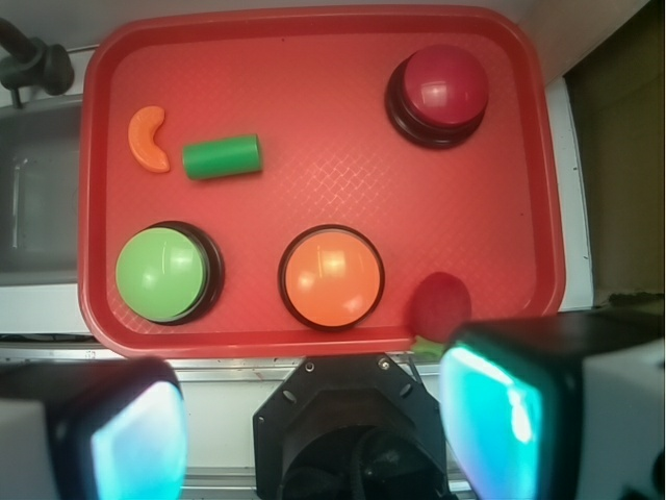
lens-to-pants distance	Not found.
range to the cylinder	27 cm.
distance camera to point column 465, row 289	28 cm.
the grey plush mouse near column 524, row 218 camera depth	No grey plush mouse in view.
